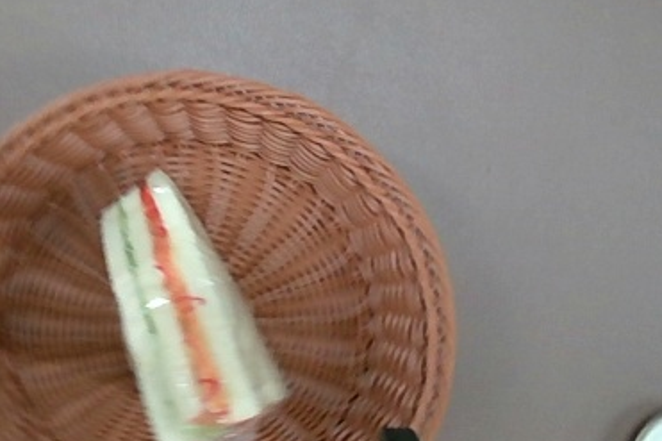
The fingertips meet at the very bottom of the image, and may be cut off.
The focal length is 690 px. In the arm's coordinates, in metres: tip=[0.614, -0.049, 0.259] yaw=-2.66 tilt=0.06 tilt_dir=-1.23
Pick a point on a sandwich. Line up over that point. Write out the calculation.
Sandwich: at (182, 315)
Spot straight below the gripper: (201, 289)
Offset right in the picture ~ -0.009 m
Offset up in the picture ~ -0.011 m
Picture right, in the arm's axes = (cos(yaw), sin(yaw)) = (cos(-2.66), sin(-2.66)) = (-0.886, -0.463)
Picture up, in the arm's axes = (-sin(yaw), cos(yaw)) = (0.463, -0.886)
Move = offset right * picture right + offset up * picture up = -0.009 * (-0.886, -0.463) + (-0.011) * (0.463, -0.886) = (0.003, 0.014) m
Goal = tip + move = (0.614, -0.049) + (0.003, 0.014) = (0.617, -0.035) m
Length of the move = sqrt(0.003**2 + 0.014**2) = 0.014 m
Lined up already (within 0.02 m)? 0.014 < 0.02, so yes
